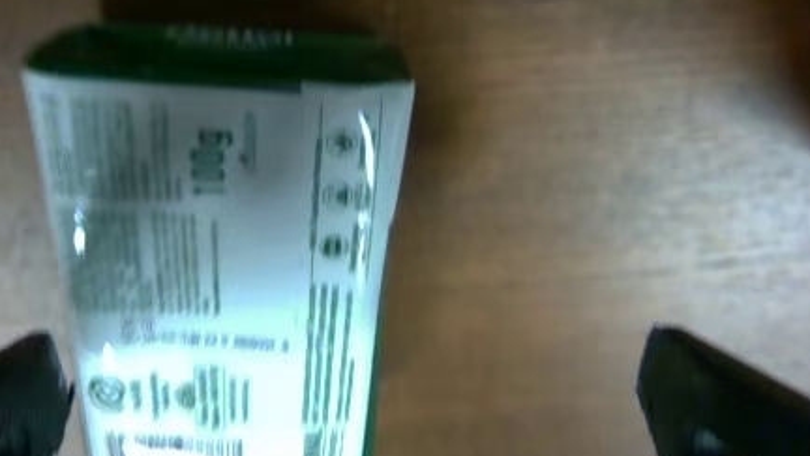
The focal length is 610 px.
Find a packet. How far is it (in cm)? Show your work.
Pixel: (218, 276)
Edges: (57, 253), (387, 253)
Size in pixels = 387 − 57 = 330 px
Actual size ≈ 5.2 cm
Depth = focal length × actual size ÷ size in pixels = 610 × 5.2 ÷ 330 = 9.6 cm
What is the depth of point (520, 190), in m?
0.125
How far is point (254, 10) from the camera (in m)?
0.109
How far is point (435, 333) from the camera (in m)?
0.141
